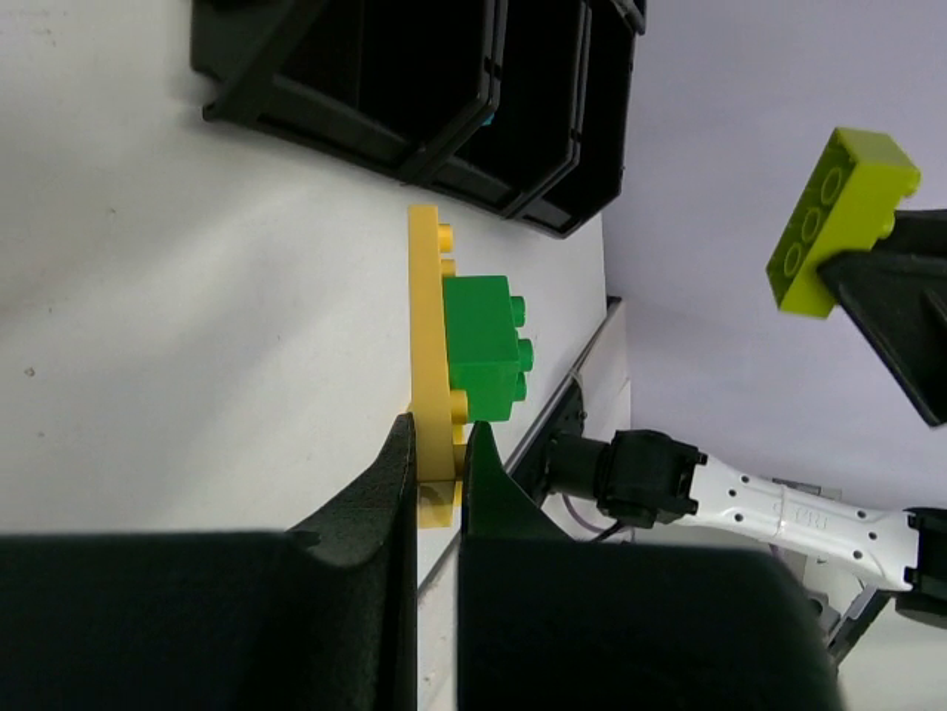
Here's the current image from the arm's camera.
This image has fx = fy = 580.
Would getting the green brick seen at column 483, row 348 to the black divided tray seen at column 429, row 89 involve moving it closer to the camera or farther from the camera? farther
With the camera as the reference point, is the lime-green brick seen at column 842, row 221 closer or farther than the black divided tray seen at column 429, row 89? closer
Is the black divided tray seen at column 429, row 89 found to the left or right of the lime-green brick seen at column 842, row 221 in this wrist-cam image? left
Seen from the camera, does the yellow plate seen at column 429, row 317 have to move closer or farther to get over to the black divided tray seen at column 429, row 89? farther
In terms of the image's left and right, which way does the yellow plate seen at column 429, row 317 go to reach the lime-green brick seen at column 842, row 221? right
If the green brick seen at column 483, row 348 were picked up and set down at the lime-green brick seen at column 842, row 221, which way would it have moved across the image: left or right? right
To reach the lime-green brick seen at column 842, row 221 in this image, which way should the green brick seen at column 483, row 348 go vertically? up
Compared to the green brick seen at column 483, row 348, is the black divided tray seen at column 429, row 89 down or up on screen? up
